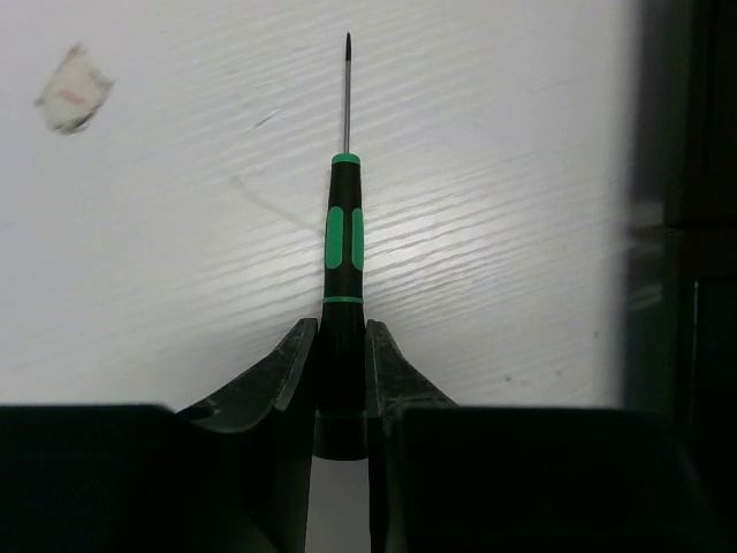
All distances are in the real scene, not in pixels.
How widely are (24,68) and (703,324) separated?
243 mm

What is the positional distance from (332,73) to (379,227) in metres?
0.06

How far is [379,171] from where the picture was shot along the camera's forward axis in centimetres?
16.5

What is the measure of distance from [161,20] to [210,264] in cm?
9.3

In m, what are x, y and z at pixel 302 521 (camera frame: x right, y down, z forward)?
(-0.011, 0.045, 0.084)

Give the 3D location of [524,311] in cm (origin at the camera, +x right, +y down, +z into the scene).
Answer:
(6.0, 1.1, 16.4)

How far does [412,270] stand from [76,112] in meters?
0.14

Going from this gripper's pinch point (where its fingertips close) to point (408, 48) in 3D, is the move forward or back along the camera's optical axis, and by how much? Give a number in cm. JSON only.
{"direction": "forward", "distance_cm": 1.9}

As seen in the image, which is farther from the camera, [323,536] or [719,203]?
[323,536]

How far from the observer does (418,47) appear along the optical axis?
16.9 centimetres

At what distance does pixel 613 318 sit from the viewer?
6.49 inches

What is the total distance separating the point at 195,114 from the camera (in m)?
0.16

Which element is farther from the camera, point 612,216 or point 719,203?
point 612,216

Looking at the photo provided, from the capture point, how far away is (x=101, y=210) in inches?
6.33

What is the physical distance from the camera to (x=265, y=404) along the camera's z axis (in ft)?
0.26

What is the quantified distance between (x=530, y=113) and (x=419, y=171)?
0.157 ft

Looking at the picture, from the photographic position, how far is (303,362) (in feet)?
0.35

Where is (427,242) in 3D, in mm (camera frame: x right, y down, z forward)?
(25, -14, 164)

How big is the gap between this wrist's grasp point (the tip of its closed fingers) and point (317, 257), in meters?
0.03

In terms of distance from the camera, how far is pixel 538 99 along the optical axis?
0.17 metres

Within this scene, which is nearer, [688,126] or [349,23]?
[688,126]

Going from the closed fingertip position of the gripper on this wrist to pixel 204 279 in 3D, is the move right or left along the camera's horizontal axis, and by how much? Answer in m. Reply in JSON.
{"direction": "left", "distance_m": 0.050}

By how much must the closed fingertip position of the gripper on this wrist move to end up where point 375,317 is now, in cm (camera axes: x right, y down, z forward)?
(1.1, -0.4, 1.2)

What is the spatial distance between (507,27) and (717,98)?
75 mm

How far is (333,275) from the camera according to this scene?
0.470ft
